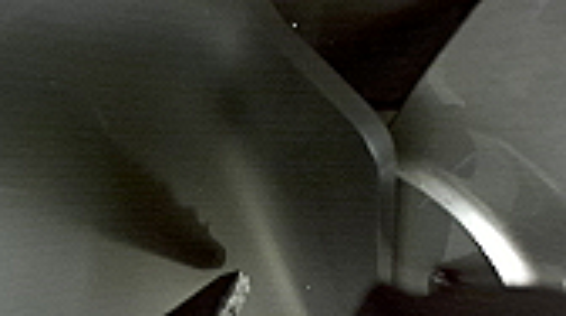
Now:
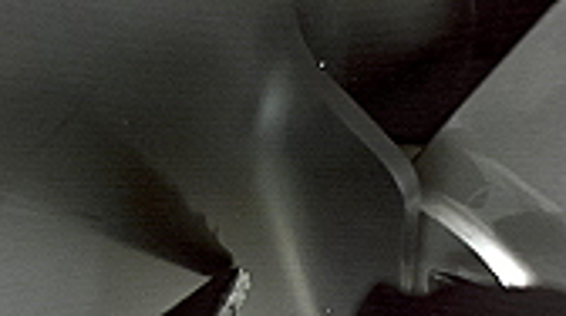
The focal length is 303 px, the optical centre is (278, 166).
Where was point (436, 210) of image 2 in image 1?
[414, 176]
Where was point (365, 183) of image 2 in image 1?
[335, 150]
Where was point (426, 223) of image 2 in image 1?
[403, 192]
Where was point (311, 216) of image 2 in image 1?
[281, 191]
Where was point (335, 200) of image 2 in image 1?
[304, 171]
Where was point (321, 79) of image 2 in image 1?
[283, 33]
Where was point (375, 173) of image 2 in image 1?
[346, 137]
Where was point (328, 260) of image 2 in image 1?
[303, 239]
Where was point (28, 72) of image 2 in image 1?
out of view
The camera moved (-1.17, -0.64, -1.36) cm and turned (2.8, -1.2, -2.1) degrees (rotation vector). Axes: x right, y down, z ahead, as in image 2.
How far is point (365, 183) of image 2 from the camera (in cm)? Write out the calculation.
In image 1: (335, 150)
Lens distortion: small
Corrected for the turn = (335, 150) rotated by (-2.8, 1.2, 2.1) degrees = (342, 167)
Shift in x = 342 - 365 = -23 px
Pixels from centre = 342 - 278 = 64 px
Depth = (focal length * move right - pixels from centre * move ahead) / shift = (303 * (-1.17) - 64 * (-1.36)) / (-23) = (-354.51 - (-87.04)) / (-23) = -267.47 / (-23) = 11.6 cm
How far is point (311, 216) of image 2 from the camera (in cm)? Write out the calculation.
In image 1: (281, 191)
Lens distortion: small
Corrected for the turn = (281, 191) rotated by (-2.8, 1.2, 2.1) degrees = (286, 206)
Shift in x = 286 - 311 = -25 px
Pixels from centre = 286 - 278 = 8 px
Depth = (focal length * move right - pixels from centre * move ahead) / shift = (303 * (-1.17) - 8 * (-1.36)) / (-25) = (-354.51 - (-10.88)) / (-25) = -343.63 / (-25) = 13.7 cm
